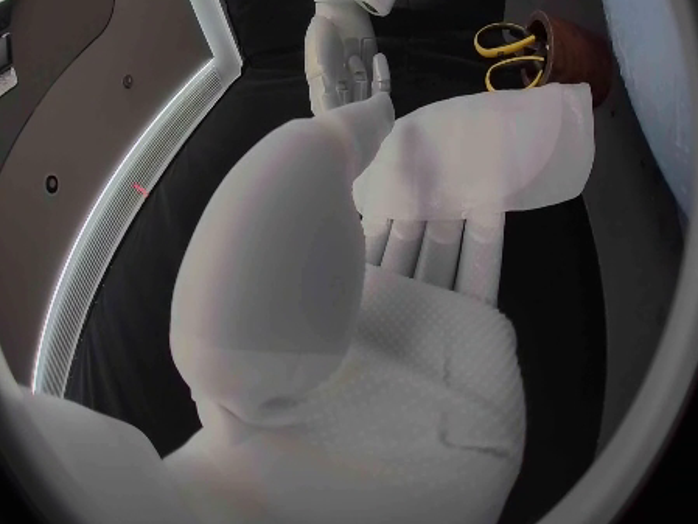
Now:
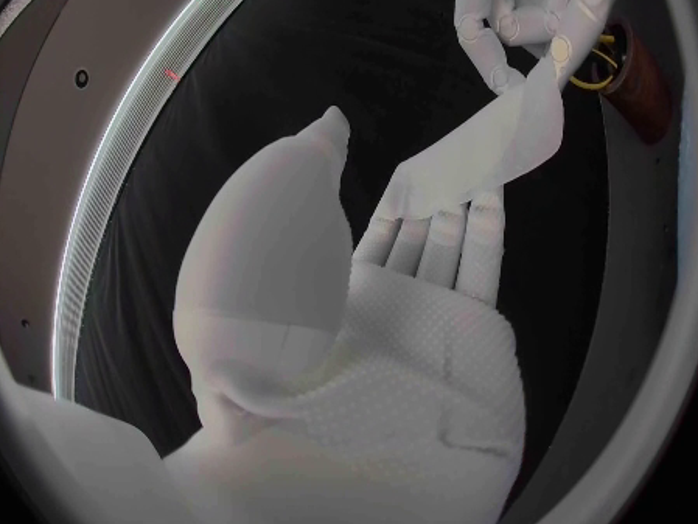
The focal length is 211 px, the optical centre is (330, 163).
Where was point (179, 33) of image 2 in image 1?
[147, 147]
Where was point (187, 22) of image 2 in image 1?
[154, 136]
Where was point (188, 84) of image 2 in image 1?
[157, 198]
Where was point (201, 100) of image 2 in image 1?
[169, 214]
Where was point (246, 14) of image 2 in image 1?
[210, 127]
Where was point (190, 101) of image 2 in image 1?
[159, 215]
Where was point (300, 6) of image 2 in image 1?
[260, 115]
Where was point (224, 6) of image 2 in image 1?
[189, 121]
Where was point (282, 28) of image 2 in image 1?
[244, 138]
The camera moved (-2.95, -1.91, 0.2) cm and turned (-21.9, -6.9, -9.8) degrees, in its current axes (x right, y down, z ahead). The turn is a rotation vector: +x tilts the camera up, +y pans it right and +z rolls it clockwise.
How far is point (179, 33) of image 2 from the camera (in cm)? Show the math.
In image 1: (147, 147)
Lens distortion: too large to triangulate
Depth ≈ 95.9 cm
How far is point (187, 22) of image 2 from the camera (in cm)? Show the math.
In image 1: (154, 136)
Lens distortion: too large to triangulate
Depth ≈ 97.0 cm
